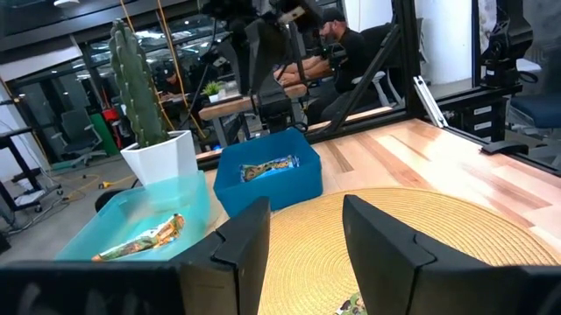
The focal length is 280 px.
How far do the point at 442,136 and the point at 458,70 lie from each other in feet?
11.28

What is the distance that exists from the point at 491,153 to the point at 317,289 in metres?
0.39

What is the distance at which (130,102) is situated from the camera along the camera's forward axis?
534 millimetres

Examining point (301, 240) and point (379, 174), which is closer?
point (301, 240)

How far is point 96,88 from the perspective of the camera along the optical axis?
12.448 feet

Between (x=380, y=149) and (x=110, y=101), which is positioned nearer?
(x=380, y=149)

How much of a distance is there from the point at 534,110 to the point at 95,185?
4.15 meters

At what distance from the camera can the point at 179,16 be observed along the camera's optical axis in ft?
11.81

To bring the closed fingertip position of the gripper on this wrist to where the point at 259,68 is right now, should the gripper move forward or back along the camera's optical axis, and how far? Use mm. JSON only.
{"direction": "forward", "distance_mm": 241}

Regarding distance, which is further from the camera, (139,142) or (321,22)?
(139,142)

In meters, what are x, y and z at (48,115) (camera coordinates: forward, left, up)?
(3.821, 3.190, 0.621)

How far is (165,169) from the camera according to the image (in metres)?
0.57

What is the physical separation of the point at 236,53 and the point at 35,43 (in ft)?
15.13

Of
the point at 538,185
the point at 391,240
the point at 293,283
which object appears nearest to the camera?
the point at 391,240

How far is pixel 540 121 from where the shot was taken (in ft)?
4.30

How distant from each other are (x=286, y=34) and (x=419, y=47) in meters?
0.45

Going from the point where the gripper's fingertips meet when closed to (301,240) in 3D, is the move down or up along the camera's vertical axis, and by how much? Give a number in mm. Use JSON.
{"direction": "down", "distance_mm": 90}

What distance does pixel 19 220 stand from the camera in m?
3.04

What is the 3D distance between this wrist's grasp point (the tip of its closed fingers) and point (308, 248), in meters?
0.28

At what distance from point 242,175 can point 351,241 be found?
0.56m

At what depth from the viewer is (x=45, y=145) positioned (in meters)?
3.88

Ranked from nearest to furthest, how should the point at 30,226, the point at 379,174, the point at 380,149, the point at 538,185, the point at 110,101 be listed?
the point at 538,185, the point at 379,174, the point at 380,149, the point at 30,226, the point at 110,101

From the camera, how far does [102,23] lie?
357.5 cm

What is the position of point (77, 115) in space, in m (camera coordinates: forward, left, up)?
(3.891, 2.844, 0.631)

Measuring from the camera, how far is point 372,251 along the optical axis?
7.9cm

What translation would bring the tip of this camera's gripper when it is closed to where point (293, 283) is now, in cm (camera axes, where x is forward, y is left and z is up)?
(20.8, -0.1, -12.0)

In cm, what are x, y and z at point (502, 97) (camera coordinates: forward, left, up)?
(68.1, -53.3, 15.3)
